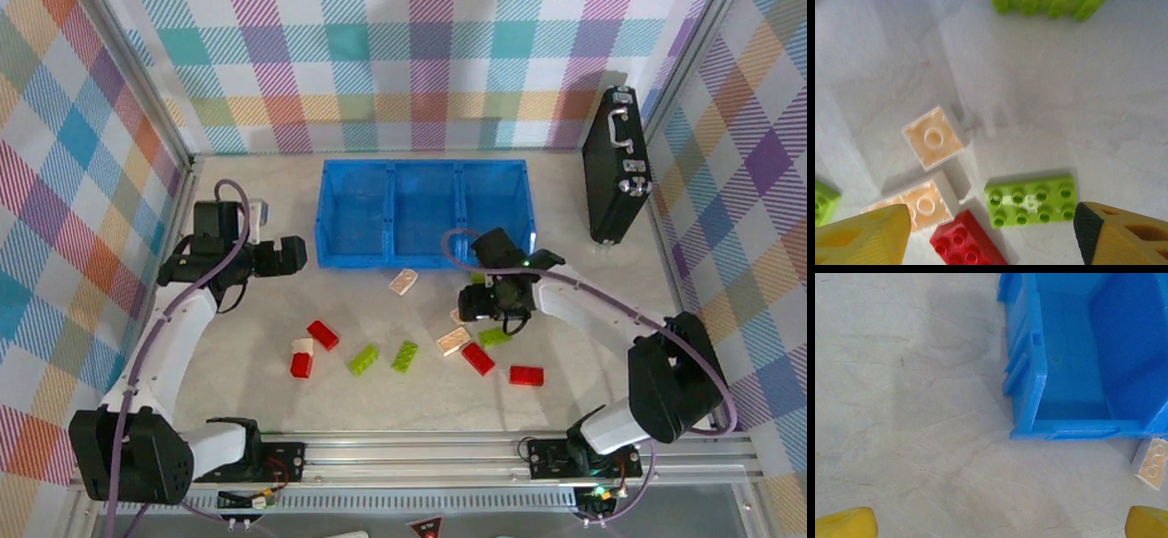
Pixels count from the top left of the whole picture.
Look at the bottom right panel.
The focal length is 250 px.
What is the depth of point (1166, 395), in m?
0.246
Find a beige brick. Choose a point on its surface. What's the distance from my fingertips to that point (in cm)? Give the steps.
Where the fingertips would meet: at (1000, 520), depth ≈ 9.3 cm
Beige brick: at (1153, 463), depth ≈ 30.2 cm
Forward = object depth - fingertip depth = 30.2 - 9.3 = 20.9 cm
Right of the fingertips ≈ 18.9 cm
Down from the fingertips ≈ 1.0 cm
Distance = √(forward² + right² + down²) = √(20.9² + 18.9² + 1.0²) = 28.2 cm
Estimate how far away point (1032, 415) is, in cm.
22.5
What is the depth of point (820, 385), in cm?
26.3
